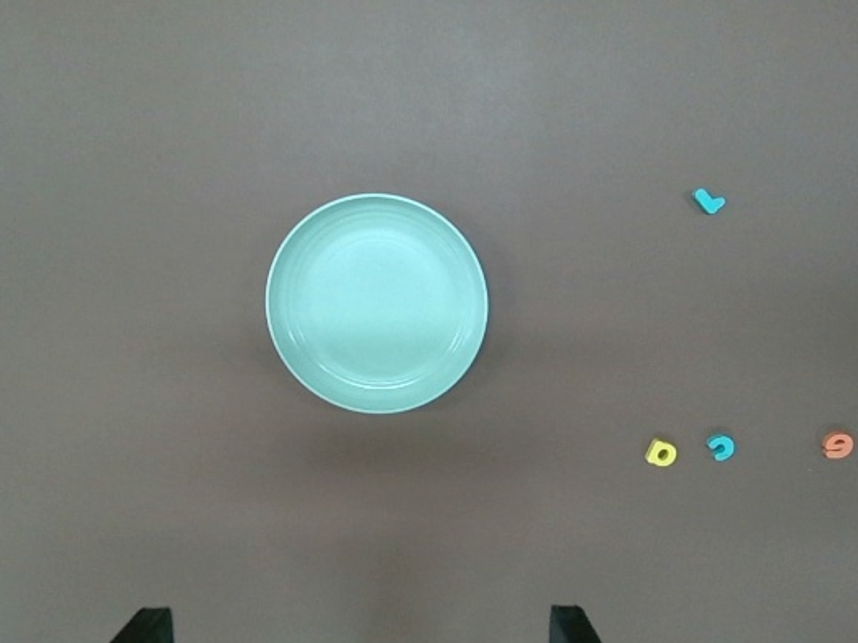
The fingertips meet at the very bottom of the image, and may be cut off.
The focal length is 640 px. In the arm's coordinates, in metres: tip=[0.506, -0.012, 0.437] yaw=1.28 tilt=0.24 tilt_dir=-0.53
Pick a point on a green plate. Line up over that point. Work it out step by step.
Green plate: at (374, 281)
Going straight down, the gripper lands at: (418, 296)
Gap right in the image ~ -0.040 m
Gap up in the image ~ 0.014 m
Image right, in the arm's axes = (cos(yaw), sin(yaw)) = (cos(1.28), sin(1.28)) = (0.287, 0.958)
Image up, in the arm's axes = (-sin(yaw), cos(yaw)) = (-0.958, 0.287)
Move = gap right * image right + gap up * image up = -0.040 * (0.287, 0.958) + 0.014 * (-0.958, 0.287) = (-0.025, -0.034) m
Goal = tip + move = (0.506, -0.012) + (-0.025, -0.034) = (0.481, -0.046) m
Length of the move = sqrt((-0.025)**2 + (-0.034)**2) = 0.042 m
Lined up already (within 0.02 m)? 0.042 >= 0.02, so no
